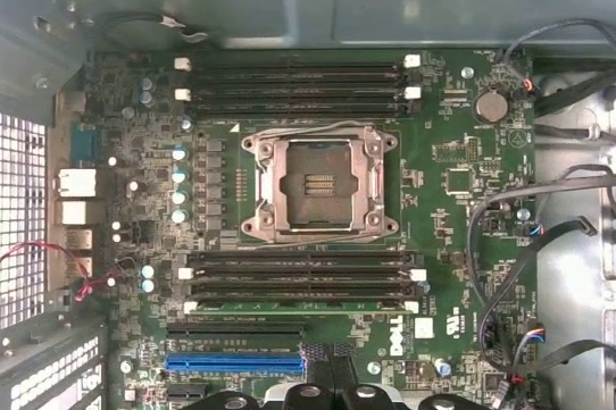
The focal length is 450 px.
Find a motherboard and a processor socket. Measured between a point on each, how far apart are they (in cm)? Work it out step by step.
Motherboard: at (292, 193), depth ≈ 29.7 cm
Processor socket: at (318, 175), depth ≈ 29.7 cm
Offset across the image ≈ 2.1 cm
Depth offset = 29.7 - 29.7 = 0.0 cm
Straight-line distance = √(offset across the image² + depth offset²) = √(2.1² + 0.0²) = 2.1 cm
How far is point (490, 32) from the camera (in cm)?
27.9
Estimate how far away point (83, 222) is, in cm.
27.6
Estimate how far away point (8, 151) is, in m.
0.23
